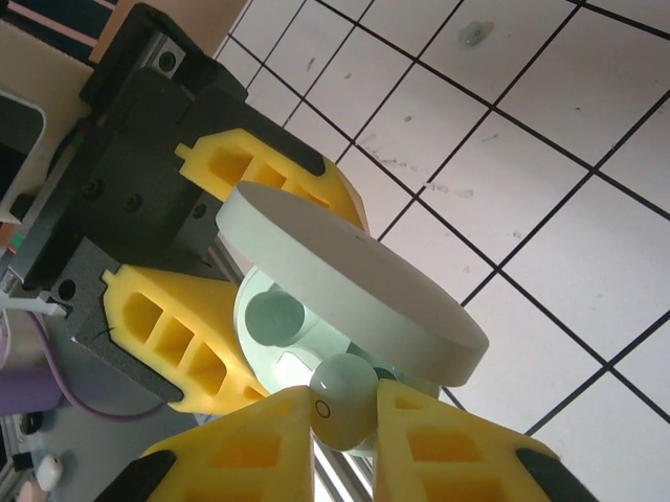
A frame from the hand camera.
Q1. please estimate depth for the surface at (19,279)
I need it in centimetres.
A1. The surface at (19,279) sits about 11.8 centimetres away.

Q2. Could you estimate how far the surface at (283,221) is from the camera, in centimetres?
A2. I'd estimate 7.2 centimetres.

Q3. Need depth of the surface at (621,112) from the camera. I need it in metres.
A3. Close to 0.300 metres.

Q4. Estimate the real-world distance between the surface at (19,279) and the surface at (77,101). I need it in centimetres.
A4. My estimate is 5.4 centimetres.

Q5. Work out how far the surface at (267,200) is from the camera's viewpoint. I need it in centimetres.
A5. 7.8 centimetres from the camera.

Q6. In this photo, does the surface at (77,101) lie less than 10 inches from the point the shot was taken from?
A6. yep

